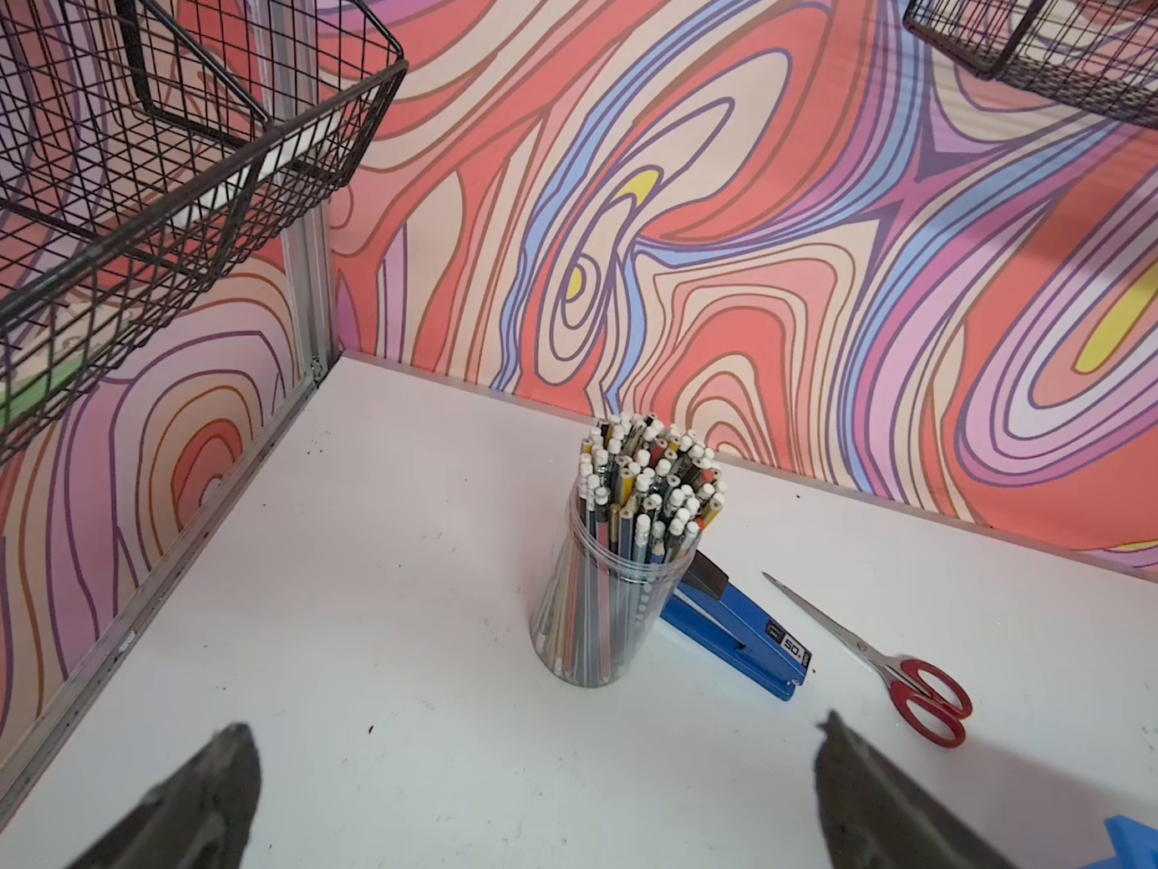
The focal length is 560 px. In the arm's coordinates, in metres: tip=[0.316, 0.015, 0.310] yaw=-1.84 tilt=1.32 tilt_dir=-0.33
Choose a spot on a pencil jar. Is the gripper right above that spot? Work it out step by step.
Pencil jar: pixel (627, 570)
Going straight down, the gripper lands: below the image
Gap right in the image ≈ 0.089 m
Gap up in the image ≈ 0.156 m
Image right, in the arm's axes = (cos(yaw), sin(yaw)) = (cos(-1.84), sin(-1.84)) = (-0.266, -0.964)
Image up, in the arm's axes = (-sin(yaw), cos(yaw)) = (0.964, -0.266)
Move = gap right × image right + gap up × image up = 0.089 × (-0.266, -0.964) + 0.156 × (0.964, -0.266) = (0.127, -0.127) m
Target = tip + move = (0.316, 0.015) + (0.127, -0.127) = (0.443, -0.112) m
Length of the move = √(0.127² + (-0.127)²) = 0.180 m
Lined up (within 0.02 m)? 0.180 ≥ 0.02, so no
